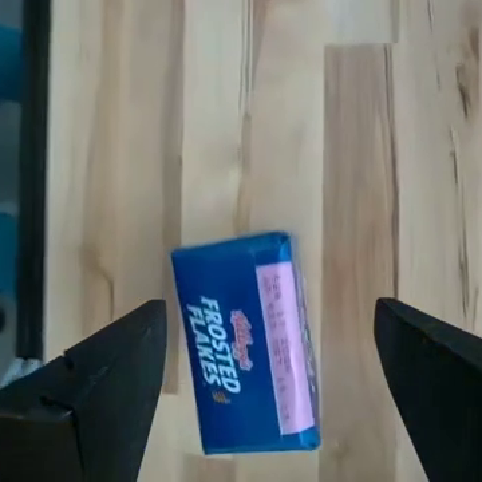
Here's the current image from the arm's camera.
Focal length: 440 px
- lateral and vertical fingertip move to the blue cereal box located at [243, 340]: 0.8 cm left; 2.4 cm down
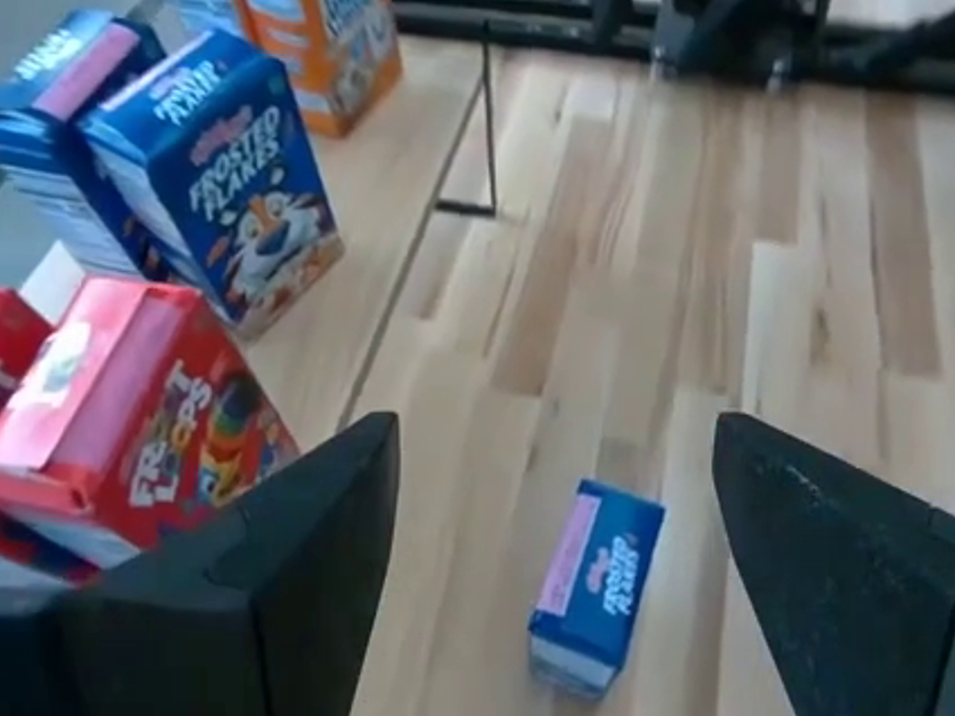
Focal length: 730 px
- lateral and vertical fingertip move to the blue box located at [591, 586]: 2.8 cm right; 15.8 cm down
